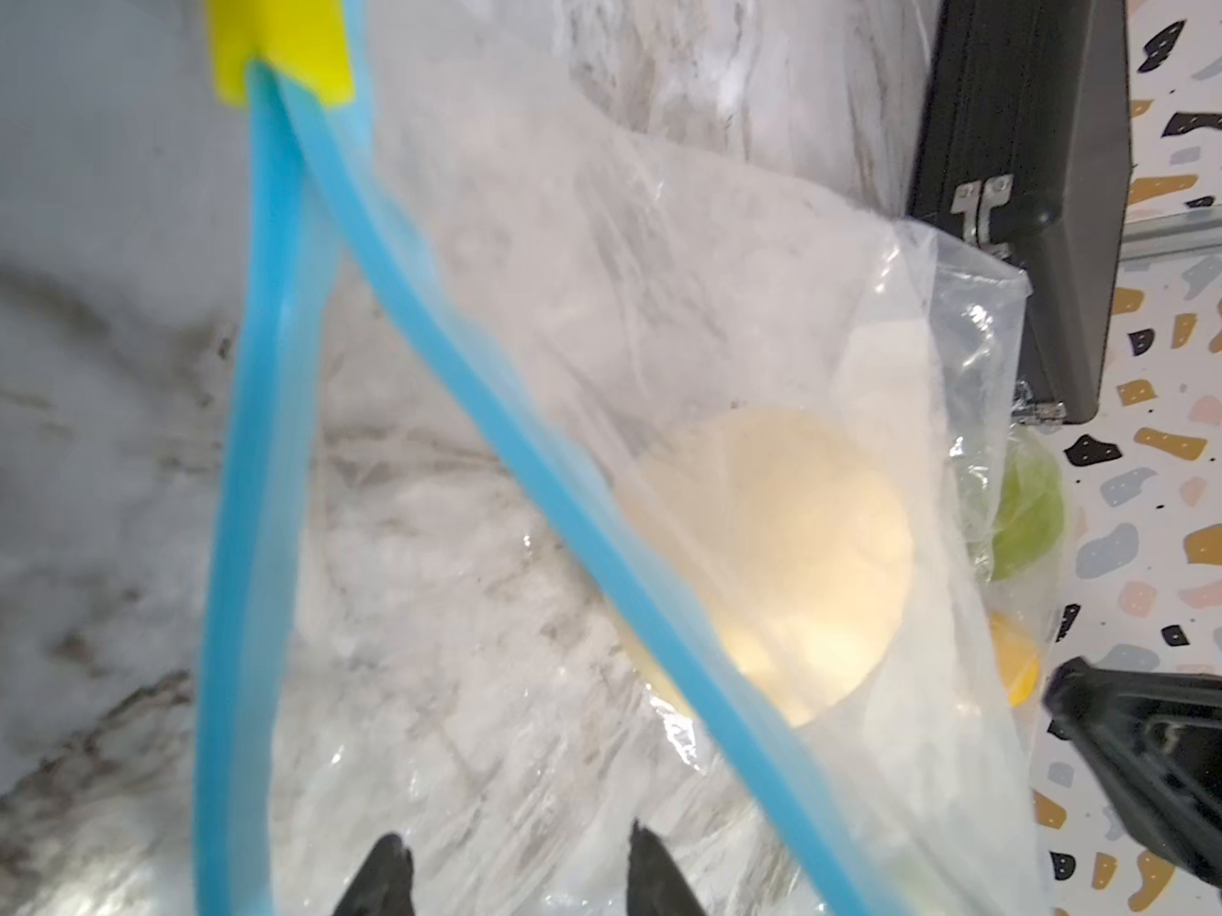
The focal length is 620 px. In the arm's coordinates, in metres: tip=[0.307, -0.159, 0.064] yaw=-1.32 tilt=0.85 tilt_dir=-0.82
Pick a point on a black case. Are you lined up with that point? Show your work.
Black case: at (1025, 138)
Spot straight below the gripper: (356, 750)
Offset right in the picture: about 0.321 m
Offset up in the picture: about 0.193 m
Picture right, in the arm's axes = (cos(yaw), sin(yaw)) = (cos(-1.32), sin(-1.32)) = (0.248, -0.969)
Picture up, in the arm's axes = (-sin(yaw), cos(yaw)) = (0.969, 0.248)
Move = offset right * picture right + offset up * picture up = 0.321 * (0.248, -0.969) + 0.193 * (0.969, 0.248) = (0.267, -0.263) m
Goal = tip + move = (0.307, -0.159) + (0.267, -0.263) = (0.574, -0.422) m
Distance to move = sqrt(0.267^2 + (-0.263)^2) = 0.375 m
Lined up (within 0.02 m)? 0.375 >= 0.02, so no
